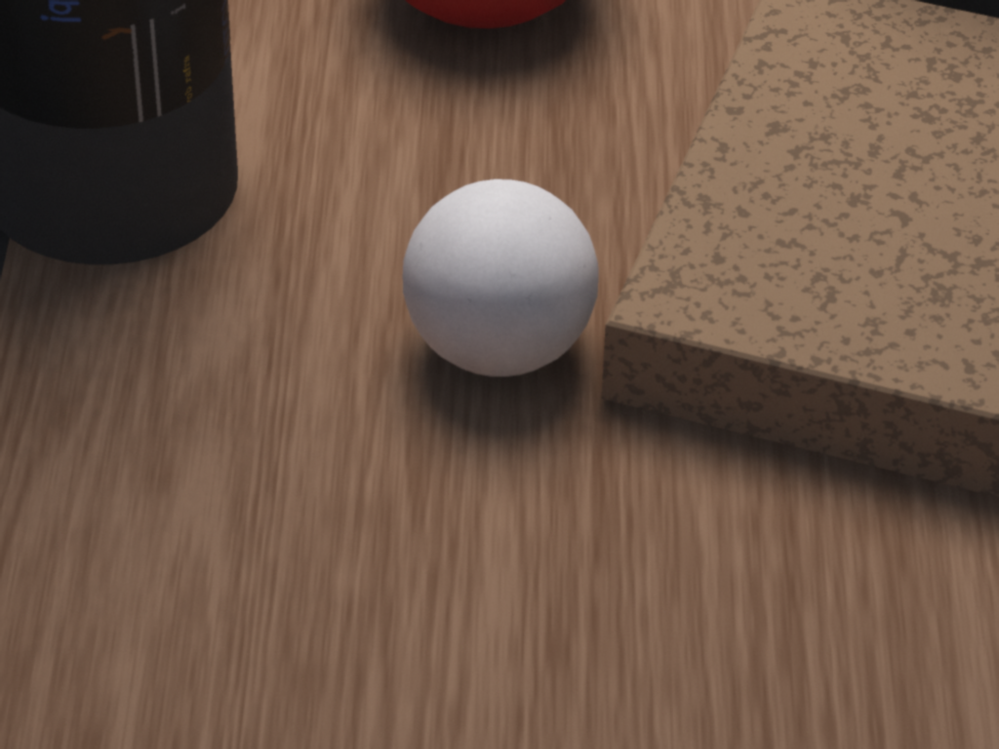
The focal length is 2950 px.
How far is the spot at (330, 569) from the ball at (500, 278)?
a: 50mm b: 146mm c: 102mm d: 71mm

d

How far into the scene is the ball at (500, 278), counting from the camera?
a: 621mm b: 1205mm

a

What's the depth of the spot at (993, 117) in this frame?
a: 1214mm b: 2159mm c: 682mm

c

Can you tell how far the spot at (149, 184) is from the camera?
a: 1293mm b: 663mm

b

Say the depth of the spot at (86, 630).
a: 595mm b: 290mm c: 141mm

a

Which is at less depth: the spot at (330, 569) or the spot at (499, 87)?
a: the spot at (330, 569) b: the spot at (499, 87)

a

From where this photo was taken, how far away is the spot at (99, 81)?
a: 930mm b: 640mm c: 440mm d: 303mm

b

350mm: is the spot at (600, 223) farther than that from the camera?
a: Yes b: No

a

